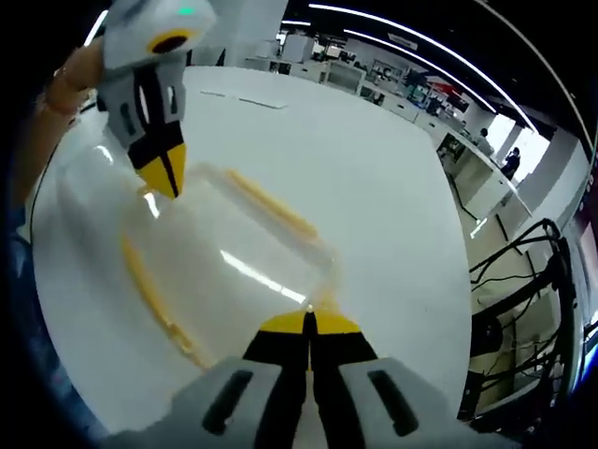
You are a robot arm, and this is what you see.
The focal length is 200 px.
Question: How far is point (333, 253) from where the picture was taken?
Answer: 18.1 cm.

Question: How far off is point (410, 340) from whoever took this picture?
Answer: 14.0 cm.

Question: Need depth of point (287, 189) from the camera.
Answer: 22.1 cm.

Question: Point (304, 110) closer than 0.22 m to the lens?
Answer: No.

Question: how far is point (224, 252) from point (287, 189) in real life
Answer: 10.4 cm.

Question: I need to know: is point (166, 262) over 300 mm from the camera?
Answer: No.

